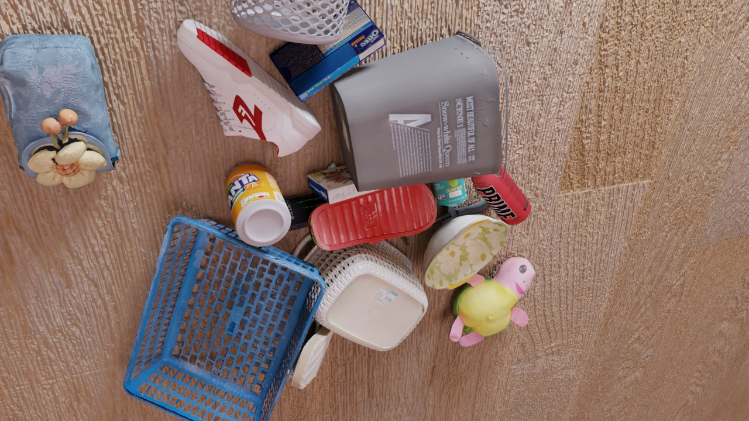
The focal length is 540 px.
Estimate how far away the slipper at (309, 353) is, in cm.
96.0
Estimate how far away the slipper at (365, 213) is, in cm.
90.2
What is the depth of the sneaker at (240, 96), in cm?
76.0
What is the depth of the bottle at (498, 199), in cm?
98.2
